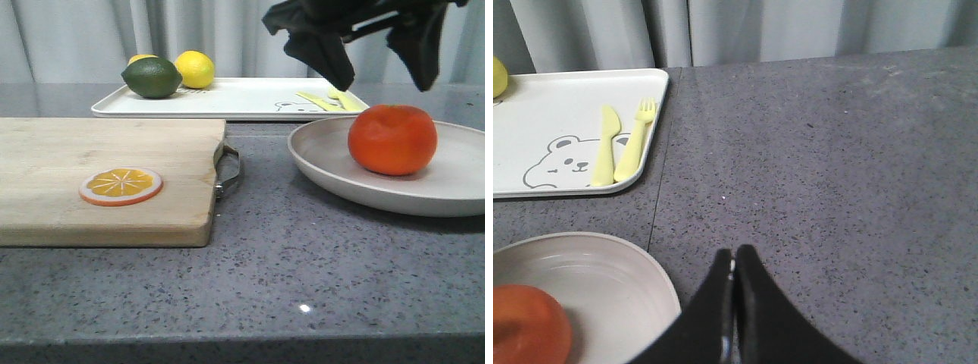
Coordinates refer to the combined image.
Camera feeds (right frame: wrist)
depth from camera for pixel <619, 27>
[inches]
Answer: Approx. 21.8 inches
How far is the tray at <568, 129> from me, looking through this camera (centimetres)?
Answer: Approx. 45.6 centimetres
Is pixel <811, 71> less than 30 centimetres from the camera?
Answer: No
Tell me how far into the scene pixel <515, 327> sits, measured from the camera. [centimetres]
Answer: Approx. 20.5 centimetres
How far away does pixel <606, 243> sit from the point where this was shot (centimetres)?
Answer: Approx. 29.1 centimetres
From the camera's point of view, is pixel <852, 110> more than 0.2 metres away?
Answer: Yes
